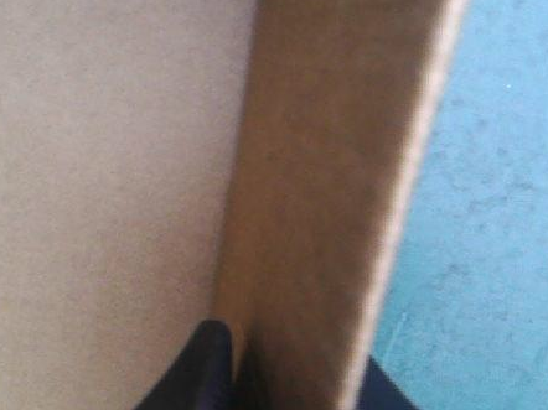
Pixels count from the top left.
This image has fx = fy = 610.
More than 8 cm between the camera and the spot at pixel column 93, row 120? Yes.
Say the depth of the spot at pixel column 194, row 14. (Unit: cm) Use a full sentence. The spot at pixel column 194, row 14 lies at roughly 17.9 cm from the camera.
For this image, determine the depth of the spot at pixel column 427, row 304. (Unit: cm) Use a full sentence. The estimated depth of the spot at pixel column 427, row 304 from the camera is 18.7 cm.
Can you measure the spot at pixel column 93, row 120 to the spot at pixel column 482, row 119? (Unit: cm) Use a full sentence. The actual distance between the spot at pixel column 93, row 120 and the spot at pixel column 482, row 119 is close to 11.5 cm.
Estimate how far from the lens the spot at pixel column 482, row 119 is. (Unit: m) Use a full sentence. The spot at pixel column 482, row 119 lies at roughly 0.182 m from the camera.
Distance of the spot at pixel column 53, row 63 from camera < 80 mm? No.
